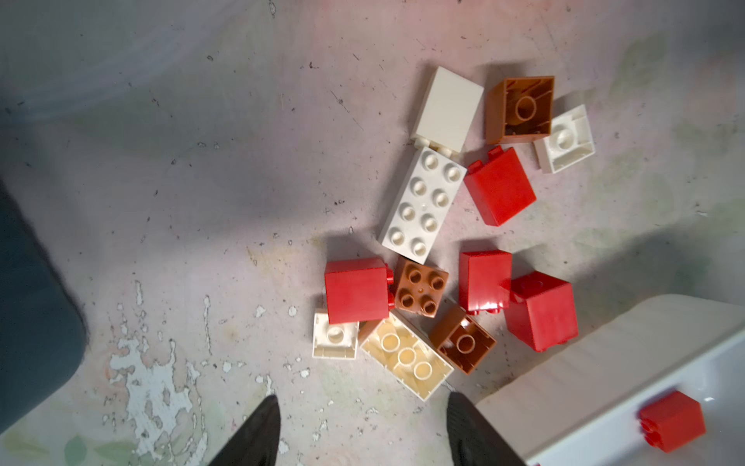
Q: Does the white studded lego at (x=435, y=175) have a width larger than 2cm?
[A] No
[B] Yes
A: B
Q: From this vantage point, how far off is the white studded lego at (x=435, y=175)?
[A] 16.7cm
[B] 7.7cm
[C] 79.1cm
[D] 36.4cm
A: A
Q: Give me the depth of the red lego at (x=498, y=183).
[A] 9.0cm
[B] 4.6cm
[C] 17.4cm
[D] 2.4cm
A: C
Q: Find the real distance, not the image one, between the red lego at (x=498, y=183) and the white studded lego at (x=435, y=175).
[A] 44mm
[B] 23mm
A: A
